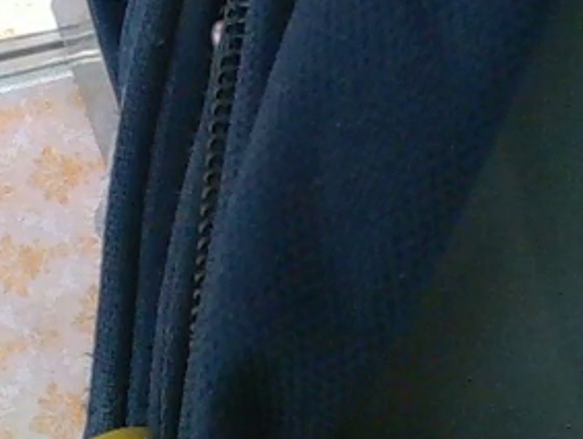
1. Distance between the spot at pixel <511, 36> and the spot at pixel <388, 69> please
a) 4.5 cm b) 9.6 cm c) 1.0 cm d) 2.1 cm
c) 1.0 cm
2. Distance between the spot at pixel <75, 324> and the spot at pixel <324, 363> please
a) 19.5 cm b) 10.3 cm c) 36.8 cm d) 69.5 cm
d) 69.5 cm
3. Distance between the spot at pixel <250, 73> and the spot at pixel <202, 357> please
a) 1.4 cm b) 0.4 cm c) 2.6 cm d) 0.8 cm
c) 2.6 cm
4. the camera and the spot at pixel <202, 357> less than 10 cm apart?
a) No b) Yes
b) Yes
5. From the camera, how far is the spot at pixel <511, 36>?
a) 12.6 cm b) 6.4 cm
b) 6.4 cm
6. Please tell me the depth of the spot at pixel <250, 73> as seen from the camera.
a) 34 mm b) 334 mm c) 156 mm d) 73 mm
d) 73 mm
